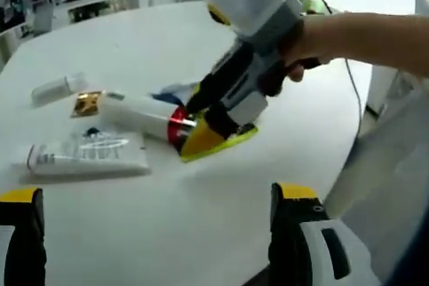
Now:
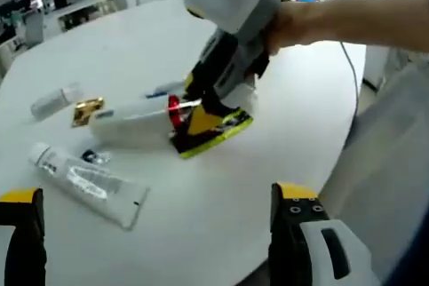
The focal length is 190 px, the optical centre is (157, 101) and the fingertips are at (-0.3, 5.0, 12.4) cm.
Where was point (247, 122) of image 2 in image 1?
[251, 132]
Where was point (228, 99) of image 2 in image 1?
[238, 108]
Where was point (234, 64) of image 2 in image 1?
[248, 74]
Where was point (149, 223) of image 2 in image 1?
[149, 223]
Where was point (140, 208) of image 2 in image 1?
[140, 207]
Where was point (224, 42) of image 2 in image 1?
[239, 54]
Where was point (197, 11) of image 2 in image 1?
[220, 14]
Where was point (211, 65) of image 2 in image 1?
[223, 76]
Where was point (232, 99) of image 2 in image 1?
[241, 108]
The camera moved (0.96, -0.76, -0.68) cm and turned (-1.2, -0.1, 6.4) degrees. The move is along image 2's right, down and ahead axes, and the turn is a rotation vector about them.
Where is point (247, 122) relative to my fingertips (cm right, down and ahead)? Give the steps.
In image 1: (251, 132)
Lens distortion: too large to triangulate
Depth by eye ≈ 25.0 cm
Right of the camera ≈ 12.9 cm
Down from the camera ≈ 3.0 cm
Offset = (right, down, depth) - fingertips = (12.9, 3.0, 25.0) - (-0.3, 5.0, 12.4) = (13.2, -2.0, 12.6) cm
Would closing now pinch that exact spot? no
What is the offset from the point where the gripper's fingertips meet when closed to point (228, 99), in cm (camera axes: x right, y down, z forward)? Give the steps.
In image 1: (238, 108)
Lens distortion: too large to triangulate
Depth by eye ≈ 16.9 cm
Right of the camera ≈ 6.7 cm
Down from the camera ≈ -0.2 cm
Offset = (right, down, depth) - fingertips = (6.7, -0.2, 16.9) - (-0.3, 5.0, 12.4) = (7.0, -5.2, 4.5) cm
Would closing now pinch that exact spot? no
